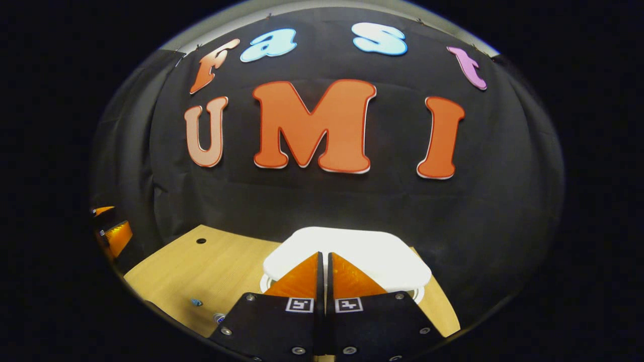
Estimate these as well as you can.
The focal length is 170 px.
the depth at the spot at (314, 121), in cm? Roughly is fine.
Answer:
42 centimetres
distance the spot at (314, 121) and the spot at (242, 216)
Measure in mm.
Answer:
502 millimetres
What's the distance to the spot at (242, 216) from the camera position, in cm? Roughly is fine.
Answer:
60 centimetres
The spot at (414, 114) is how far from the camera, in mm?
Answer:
384 millimetres
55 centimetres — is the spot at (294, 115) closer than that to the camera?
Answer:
yes
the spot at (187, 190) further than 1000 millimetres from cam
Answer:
no
